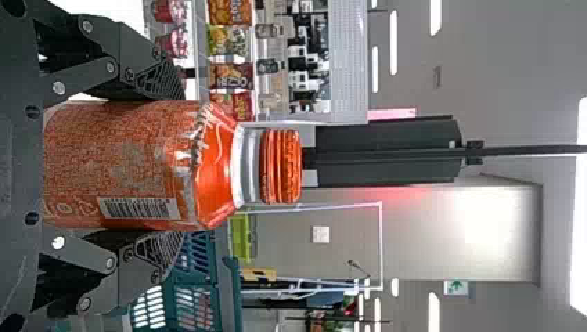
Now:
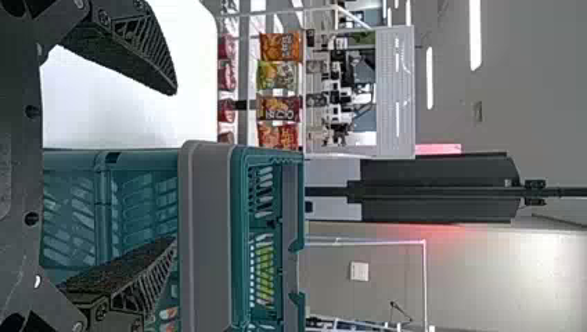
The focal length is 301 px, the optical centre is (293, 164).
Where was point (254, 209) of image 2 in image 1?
hidden
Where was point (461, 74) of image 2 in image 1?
[421, 38]
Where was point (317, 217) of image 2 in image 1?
hidden
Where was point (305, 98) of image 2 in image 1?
[255, 65]
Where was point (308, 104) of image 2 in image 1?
[259, 70]
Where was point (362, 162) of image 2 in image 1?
[317, 129]
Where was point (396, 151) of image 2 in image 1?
[350, 117]
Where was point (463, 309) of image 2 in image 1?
[415, 262]
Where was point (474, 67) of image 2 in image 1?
[433, 32]
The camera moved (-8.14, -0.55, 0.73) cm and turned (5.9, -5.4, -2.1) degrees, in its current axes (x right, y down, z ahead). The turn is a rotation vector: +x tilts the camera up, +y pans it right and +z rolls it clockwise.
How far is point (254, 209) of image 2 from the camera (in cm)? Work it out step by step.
In image 1: hidden, so can't triangulate
Depth by eye ≈ 55.6 cm
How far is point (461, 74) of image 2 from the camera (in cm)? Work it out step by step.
In image 1: (421, 38)
Lens distortion: small
With the camera's turn undone = (421, 38) rotated by (-5.9, 5.4, 2.1) degrees = (455, 73)
Disparity in x = 455 - 461 = -6 px, too small to triangulate
Depth by eye ≈ 435.0 cm
